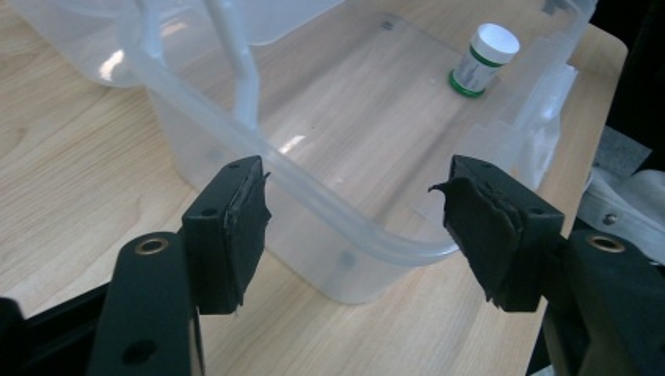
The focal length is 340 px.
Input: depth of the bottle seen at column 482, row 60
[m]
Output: Approx. 0.306 meters
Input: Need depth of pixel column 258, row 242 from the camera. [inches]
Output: Approx. 3.7 inches
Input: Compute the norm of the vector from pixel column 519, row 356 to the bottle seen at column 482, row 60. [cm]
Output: Approx. 24.2 centimeters
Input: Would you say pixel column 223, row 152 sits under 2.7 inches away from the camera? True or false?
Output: False
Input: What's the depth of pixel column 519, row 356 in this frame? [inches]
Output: Approx. 8.5 inches
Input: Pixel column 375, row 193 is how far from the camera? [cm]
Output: Approx. 25.8 centimeters
